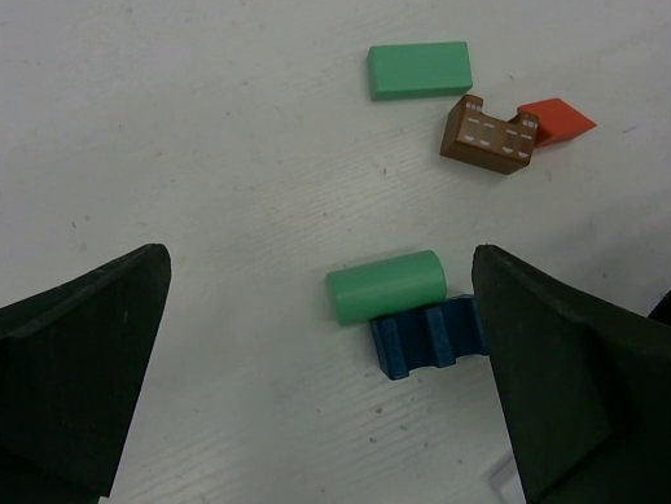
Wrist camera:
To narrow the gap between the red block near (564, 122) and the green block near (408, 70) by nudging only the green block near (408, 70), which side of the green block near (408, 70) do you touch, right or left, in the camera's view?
left
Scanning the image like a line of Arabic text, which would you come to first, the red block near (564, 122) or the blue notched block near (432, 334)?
the red block
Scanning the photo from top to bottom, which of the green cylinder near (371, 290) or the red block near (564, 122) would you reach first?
the red block
